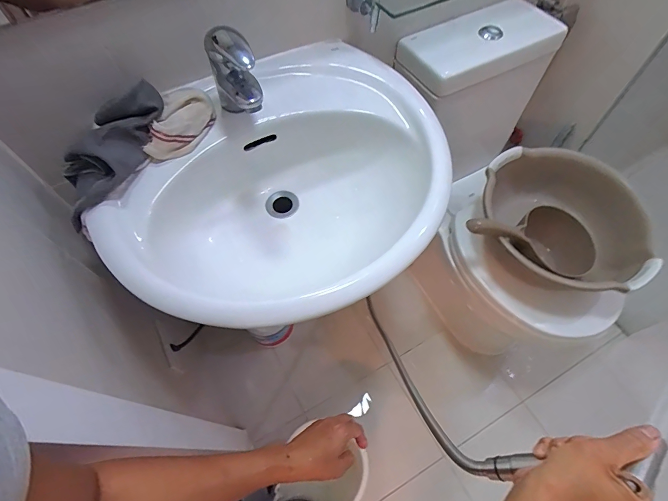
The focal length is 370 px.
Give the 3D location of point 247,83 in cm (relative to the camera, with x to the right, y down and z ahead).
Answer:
(-12.3, -23.7, 53.0)

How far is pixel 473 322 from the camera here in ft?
4.06

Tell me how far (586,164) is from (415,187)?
459 millimetres

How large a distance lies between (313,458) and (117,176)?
1.521 ft

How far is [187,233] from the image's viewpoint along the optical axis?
641 mm

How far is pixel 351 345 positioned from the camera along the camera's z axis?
1.22 metres

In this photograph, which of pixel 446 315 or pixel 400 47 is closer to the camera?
pixel 400 47

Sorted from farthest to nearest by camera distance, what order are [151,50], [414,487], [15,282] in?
[414,487] → [151,50] → [15,282]

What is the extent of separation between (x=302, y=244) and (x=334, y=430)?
0.34 metres

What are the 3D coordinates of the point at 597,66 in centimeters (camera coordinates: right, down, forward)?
(67.3, -46.9, 95.0)

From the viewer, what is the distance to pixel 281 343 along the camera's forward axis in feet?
4.10

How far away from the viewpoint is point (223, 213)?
67.6cm

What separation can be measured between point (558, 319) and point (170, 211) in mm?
860

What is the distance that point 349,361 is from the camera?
121.4 centimetres

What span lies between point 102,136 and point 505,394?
131.0cm

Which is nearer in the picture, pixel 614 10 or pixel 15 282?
pixel 15 282

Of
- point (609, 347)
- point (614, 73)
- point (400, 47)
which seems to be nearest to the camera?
point (400, 47)

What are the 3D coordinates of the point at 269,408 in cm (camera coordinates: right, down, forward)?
(-21.1, 51.7, 121.9)

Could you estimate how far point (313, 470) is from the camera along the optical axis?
438mm

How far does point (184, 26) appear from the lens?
0.66 m

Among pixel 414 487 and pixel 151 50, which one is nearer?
pixel 151 50

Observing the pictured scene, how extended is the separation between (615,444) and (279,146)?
0.60 m

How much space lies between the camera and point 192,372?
1.23 m
